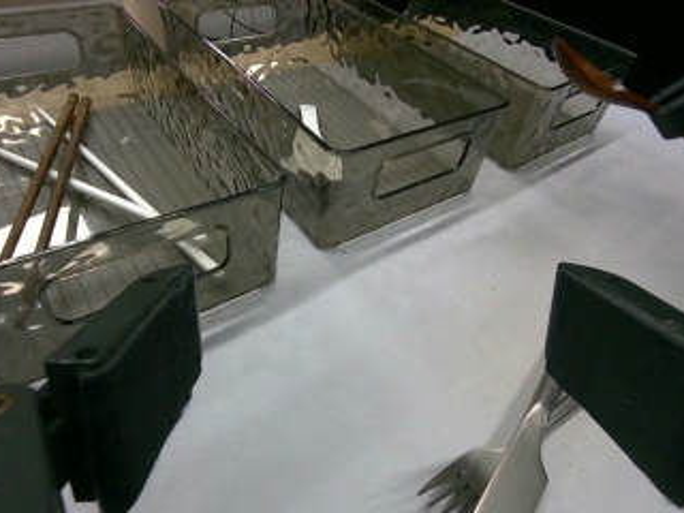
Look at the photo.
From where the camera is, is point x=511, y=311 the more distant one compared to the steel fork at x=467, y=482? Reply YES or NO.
YES
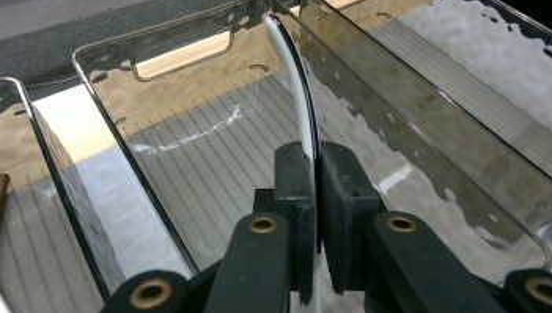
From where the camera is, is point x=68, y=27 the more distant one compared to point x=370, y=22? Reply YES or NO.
YES
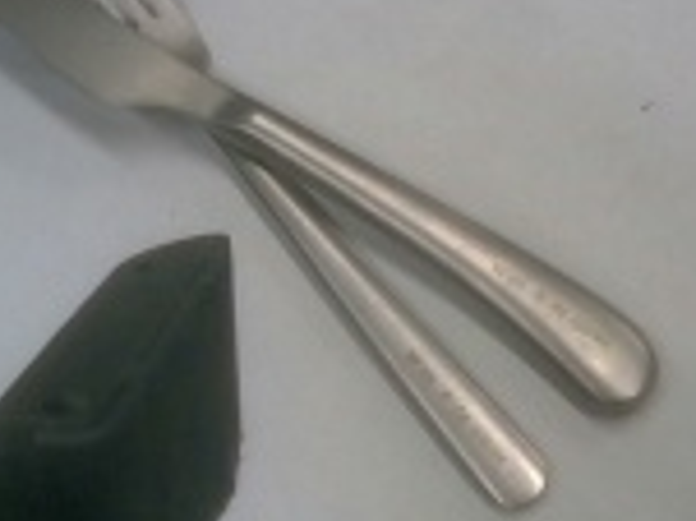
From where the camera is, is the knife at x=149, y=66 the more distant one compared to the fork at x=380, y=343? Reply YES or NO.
YES
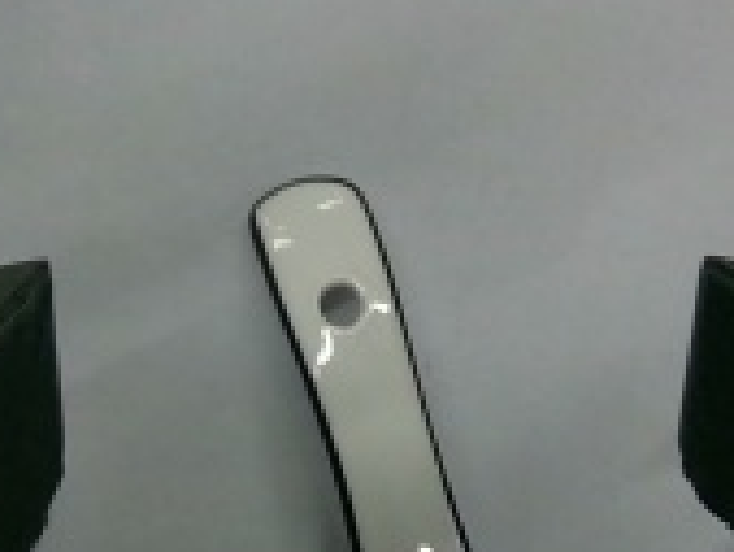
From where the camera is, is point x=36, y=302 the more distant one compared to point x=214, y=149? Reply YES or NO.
NO
